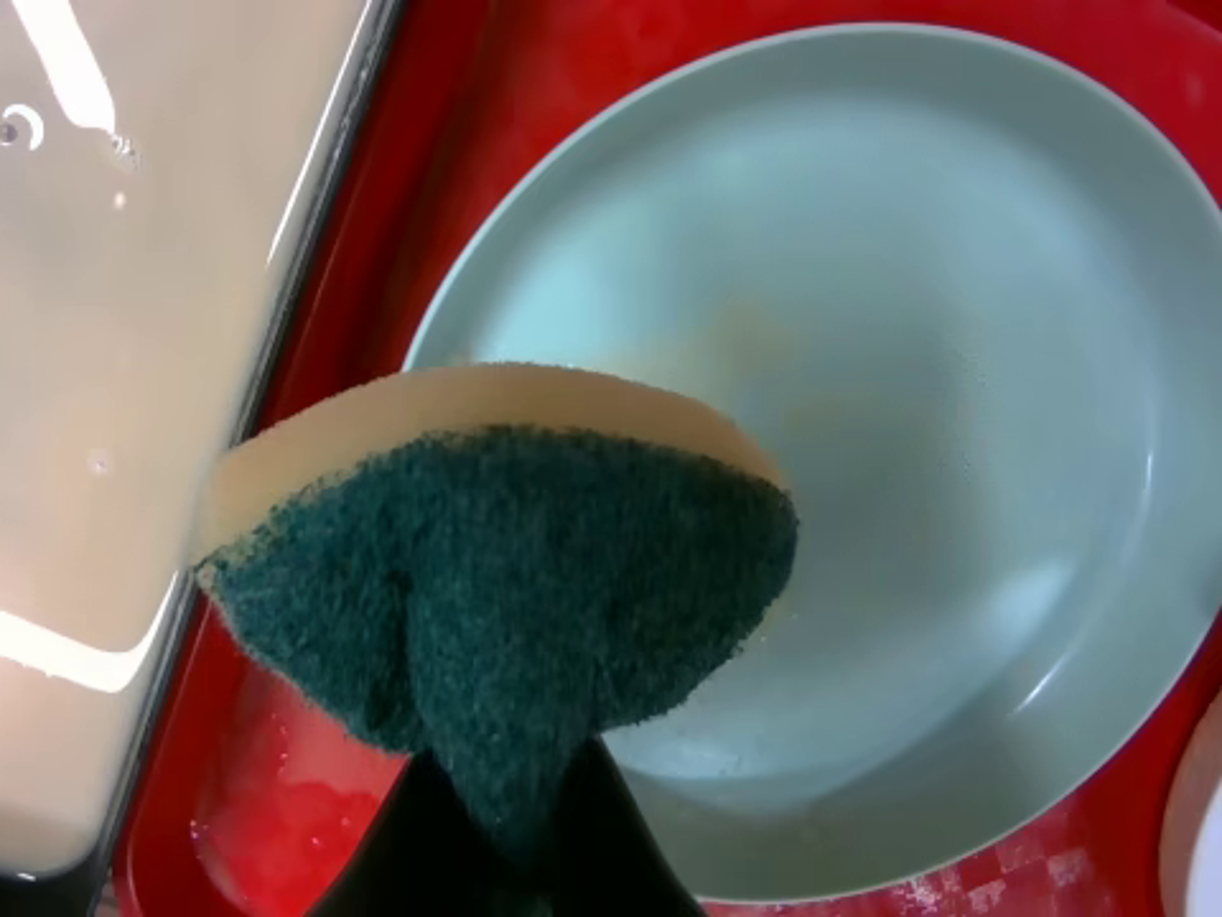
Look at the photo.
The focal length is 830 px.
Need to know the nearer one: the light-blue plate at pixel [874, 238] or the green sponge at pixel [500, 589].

The green sponge

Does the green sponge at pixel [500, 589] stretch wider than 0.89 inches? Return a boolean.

True

